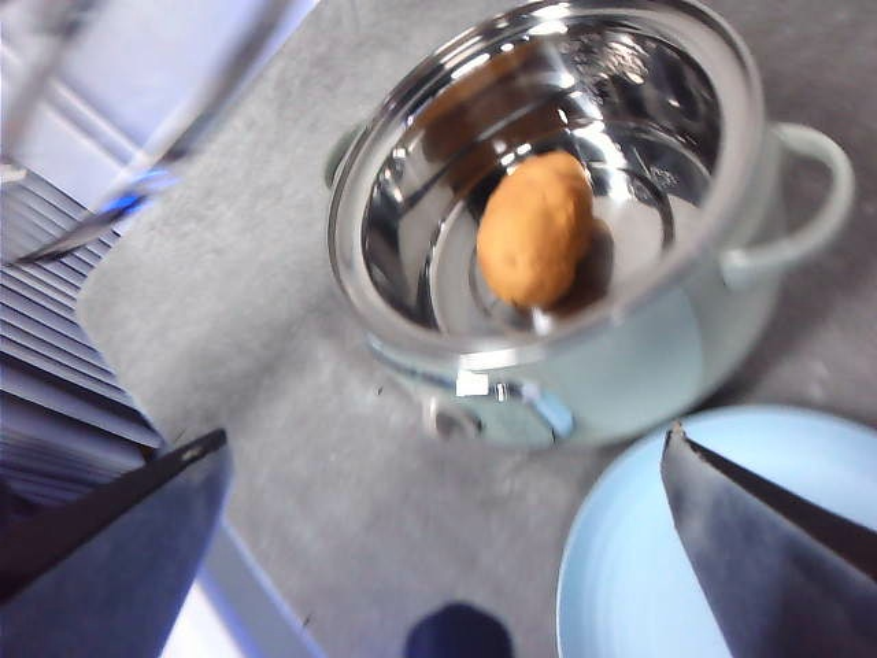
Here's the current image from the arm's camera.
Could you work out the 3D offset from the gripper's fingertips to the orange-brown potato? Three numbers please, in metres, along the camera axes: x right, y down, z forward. [0.047, -0.082, 0.210]
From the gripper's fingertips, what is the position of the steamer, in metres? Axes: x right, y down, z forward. [0.092, -0.005, 0.158]
